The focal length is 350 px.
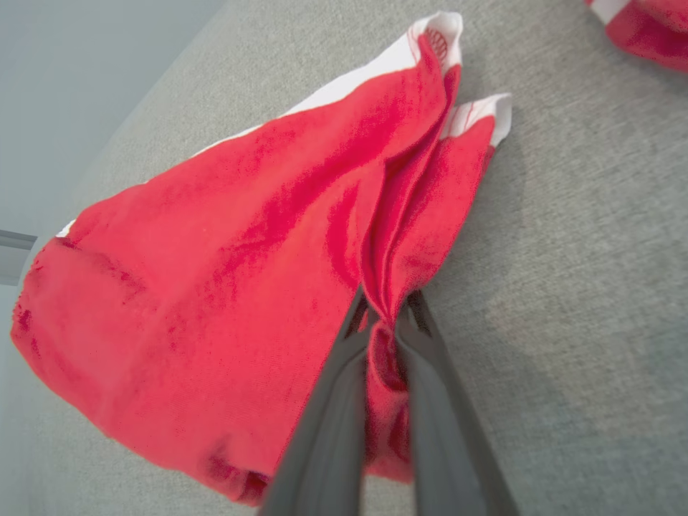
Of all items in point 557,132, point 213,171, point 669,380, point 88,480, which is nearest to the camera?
point 669,380

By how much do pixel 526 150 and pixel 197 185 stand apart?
151 mm

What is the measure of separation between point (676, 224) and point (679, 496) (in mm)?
64

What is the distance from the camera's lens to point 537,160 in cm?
10.1

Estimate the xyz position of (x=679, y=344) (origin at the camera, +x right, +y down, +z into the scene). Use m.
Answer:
(0.079, 0.020, 0.075)

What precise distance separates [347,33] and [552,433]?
17.9 centimetres

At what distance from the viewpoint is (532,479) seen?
0.296 feet

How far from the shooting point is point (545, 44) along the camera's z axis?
105mm

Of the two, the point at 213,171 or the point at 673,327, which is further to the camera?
the point at 213,171

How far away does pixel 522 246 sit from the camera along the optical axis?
0.327 feet

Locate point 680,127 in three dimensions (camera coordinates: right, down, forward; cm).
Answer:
(8.6, -3.3, 8.0)

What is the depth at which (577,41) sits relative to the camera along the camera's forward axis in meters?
0.099

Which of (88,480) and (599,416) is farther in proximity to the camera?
(88,480)

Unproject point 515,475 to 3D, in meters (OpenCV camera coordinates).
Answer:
(0.047, 0.060, 0.092)

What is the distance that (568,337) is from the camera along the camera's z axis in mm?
89

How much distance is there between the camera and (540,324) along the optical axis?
0.094m

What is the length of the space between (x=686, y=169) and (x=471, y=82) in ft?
0.227

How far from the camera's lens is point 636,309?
81mm

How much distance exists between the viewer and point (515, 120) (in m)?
0.107

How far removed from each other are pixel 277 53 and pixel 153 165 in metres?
0.135

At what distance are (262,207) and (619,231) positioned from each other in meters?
0.123

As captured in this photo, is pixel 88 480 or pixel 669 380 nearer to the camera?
pixel 669 380

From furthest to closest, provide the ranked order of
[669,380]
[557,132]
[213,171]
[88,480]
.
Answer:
1. [88,480]
2. [213,171]
3. [557,132]
4. [669,380]
